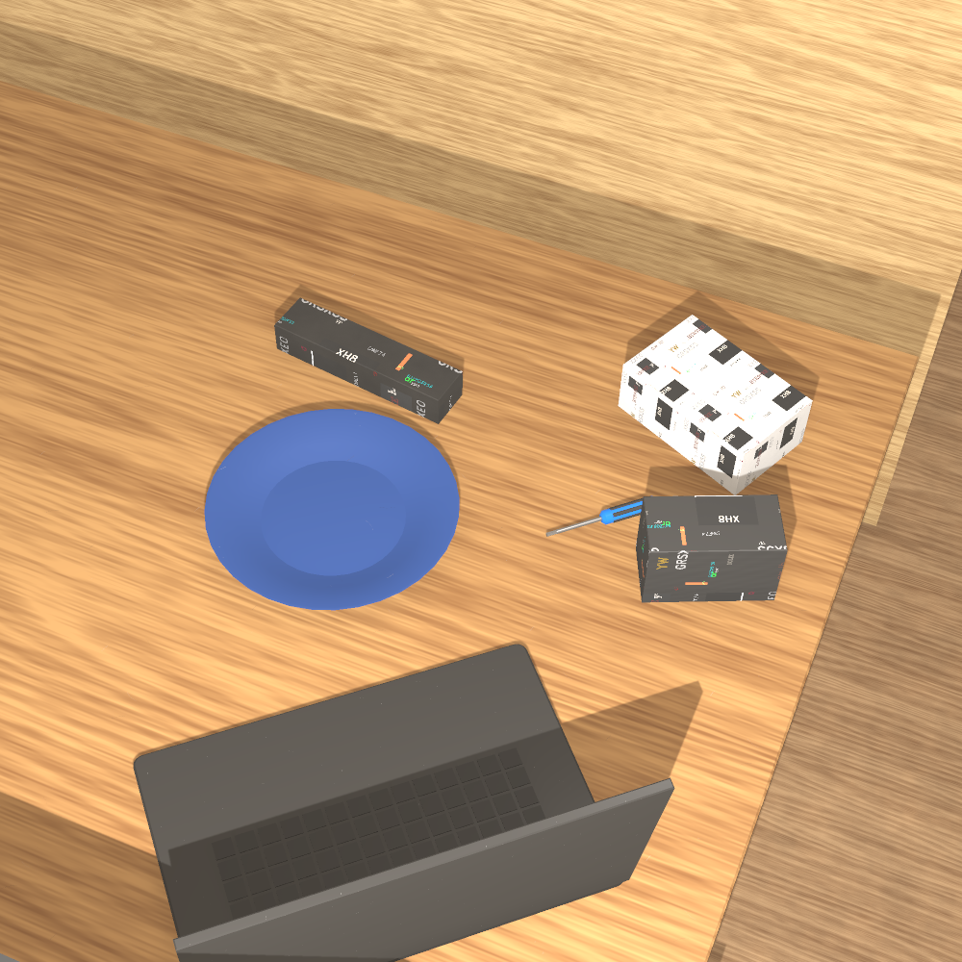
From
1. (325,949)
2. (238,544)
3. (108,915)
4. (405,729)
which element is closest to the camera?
(325,949)

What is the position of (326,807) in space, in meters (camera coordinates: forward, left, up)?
(1.380, 0.127, -0.268)

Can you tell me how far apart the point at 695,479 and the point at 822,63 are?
579mm

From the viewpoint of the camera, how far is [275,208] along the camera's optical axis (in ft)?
6.06

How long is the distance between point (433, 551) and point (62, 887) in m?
0.43

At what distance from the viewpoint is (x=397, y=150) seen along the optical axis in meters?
2.27

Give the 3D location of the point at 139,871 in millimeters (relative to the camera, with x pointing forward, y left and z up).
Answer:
(1356, 276, -315)

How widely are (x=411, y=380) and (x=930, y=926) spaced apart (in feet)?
3.24

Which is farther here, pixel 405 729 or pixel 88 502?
pixel 88 502

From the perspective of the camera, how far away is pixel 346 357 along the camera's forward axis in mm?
1660

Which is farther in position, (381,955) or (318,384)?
(318,384)

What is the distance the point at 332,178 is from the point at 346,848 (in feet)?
4.07

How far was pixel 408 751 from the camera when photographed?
1414 millimetres

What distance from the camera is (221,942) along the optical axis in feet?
3.62

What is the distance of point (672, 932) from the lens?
1.33 m

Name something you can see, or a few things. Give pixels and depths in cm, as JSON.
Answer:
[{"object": "plate", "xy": [332, 509], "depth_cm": 158.3}]

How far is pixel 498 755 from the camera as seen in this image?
141.3 cm

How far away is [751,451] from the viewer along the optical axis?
1.57 meters
